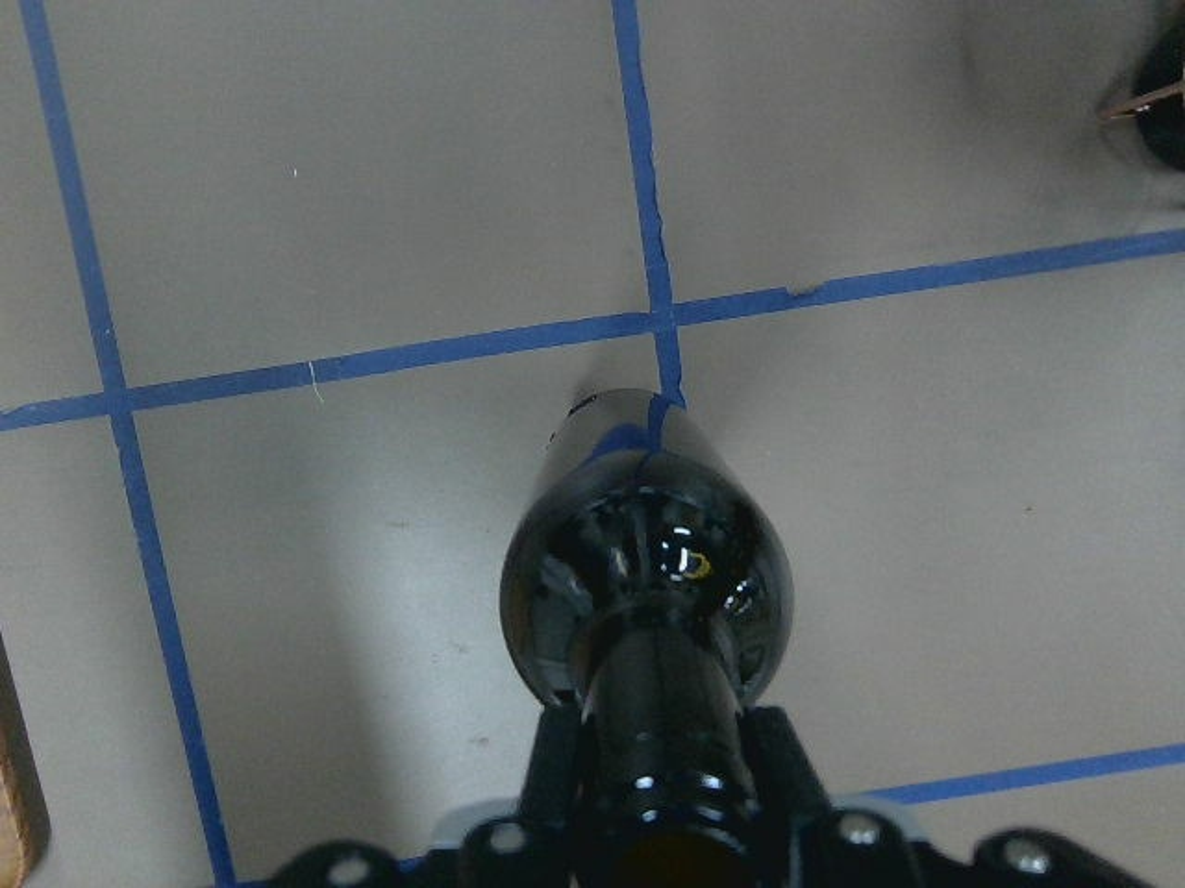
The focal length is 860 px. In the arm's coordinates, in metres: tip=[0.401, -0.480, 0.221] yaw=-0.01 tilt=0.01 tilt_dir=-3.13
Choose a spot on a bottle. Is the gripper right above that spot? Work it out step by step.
Bottle: at (648, 592)
Where the gripper would land: (628, 526)
Offset right in the image ≈ -0.001 m
Offset up in the image ≈ 0.026 m, after correcting for the viewing angle (in raw pixels, the point is below the landing spot)
Image right, in the arm's axes = (cos(yaw), sin(yaw)) = (cos(-0.01), sin(-0.01)) = (1.000, -0.010)
Image up, in the arm's axes = (-sin(yaw), cos(yaw)) = (0.010, 1.000)
Move = offset right × image right + offset up × image up = -0.001 × (1.000, -0.010) + 0.026 × (0.010, 1.000) = (-0.001, 0.026) m
Goal = tip + move = (0.401, -0.480) + (-0.001, 0.026) = (0.400, -0.454) m
Distance to move = √((-0.001)² + 0.026²) = 0.026 m
Lined up (within 0.02 m)? 0.026 ≥ 0.02, so no
